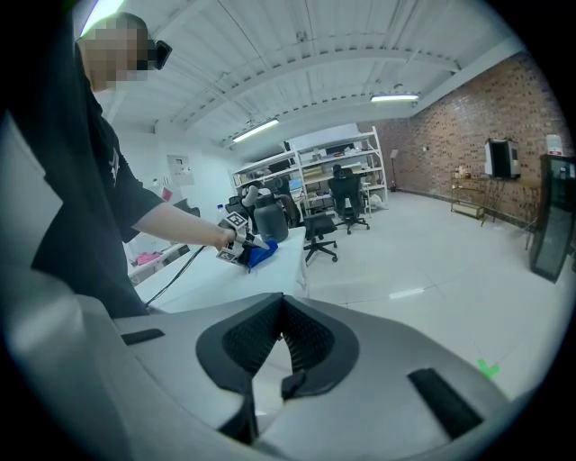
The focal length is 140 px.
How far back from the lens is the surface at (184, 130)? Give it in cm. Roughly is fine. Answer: Looks like 205 cm.
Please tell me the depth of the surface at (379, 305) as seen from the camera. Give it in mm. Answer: I'd estimate 896 mm.
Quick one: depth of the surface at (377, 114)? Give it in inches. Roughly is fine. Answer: 107 in from the camera.
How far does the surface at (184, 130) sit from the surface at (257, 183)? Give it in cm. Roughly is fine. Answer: Looks like 223 cm.
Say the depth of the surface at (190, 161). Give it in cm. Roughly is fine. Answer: It's 224 cm away.
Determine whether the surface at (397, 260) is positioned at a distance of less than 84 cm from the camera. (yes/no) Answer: No.
